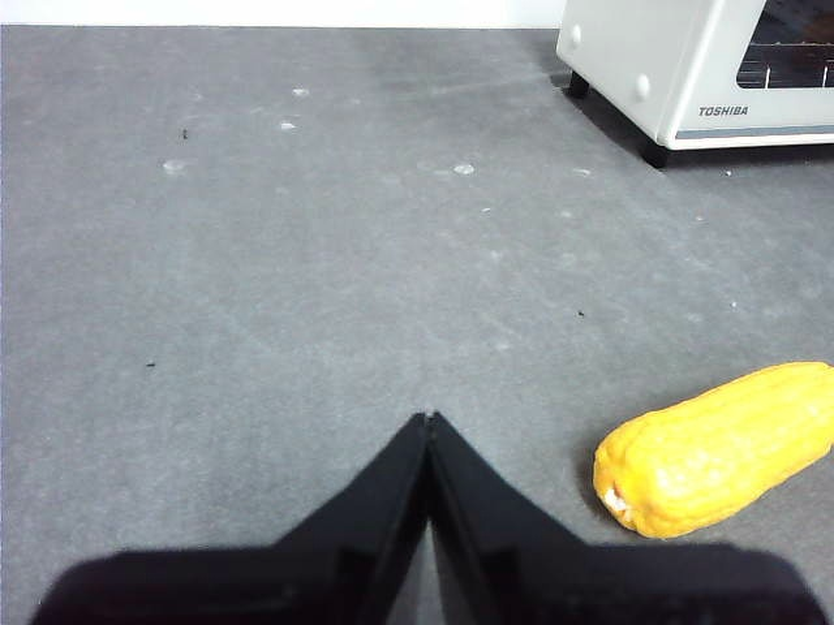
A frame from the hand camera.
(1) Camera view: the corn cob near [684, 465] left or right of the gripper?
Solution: right
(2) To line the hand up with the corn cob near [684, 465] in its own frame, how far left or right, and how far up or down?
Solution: 8.8cm to the right, 5.0cm down
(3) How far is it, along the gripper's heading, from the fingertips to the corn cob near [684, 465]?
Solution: 6.8cm
